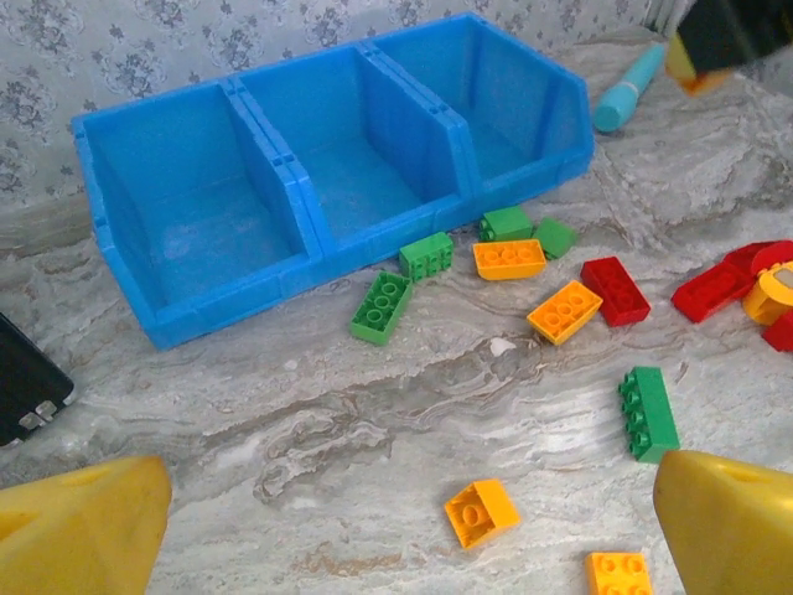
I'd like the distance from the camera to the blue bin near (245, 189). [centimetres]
Approximately 55.2 centimetres.
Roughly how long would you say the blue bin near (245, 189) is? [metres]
Approximately 0.454 metres.
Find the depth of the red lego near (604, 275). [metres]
Approximately 0.437 metres.
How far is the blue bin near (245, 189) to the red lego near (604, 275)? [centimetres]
Approximately 39.2 centimetres.
